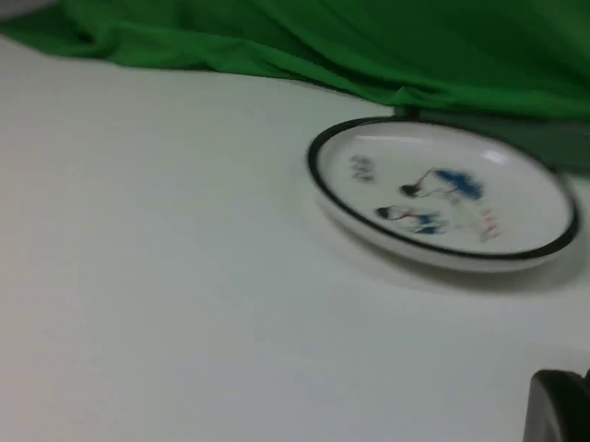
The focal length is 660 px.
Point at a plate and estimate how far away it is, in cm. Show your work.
Location: (440, 193)
Endpoints: (307, 162), (578, 230)
Size in pixels = sqrt((578 - 307)^2 + (230 - 162)^2) = 279 px
Physical size: about 17.9 cm
Distance from the camera = focal length * physical size / size in pixels = 660 * 17.9 / 279 = 42.3 cm
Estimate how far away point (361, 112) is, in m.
0.587
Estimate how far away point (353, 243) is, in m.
0.411
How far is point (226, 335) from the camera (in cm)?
32.3
